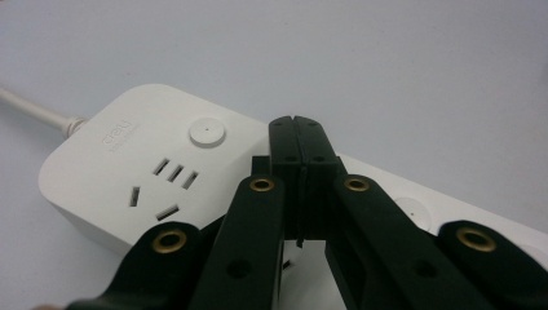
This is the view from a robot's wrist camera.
The distance from the camera to the white power strip comes out to 0.102 metres.
For the round switch button, the width is 0.014 metres.
A straight line from the round switch button at pixel (207, 133) to the white power strip at pixel (149, 175) would be 0.027 metres long.
The distance from the camera to the round switch button comes out to 0.114 metres.
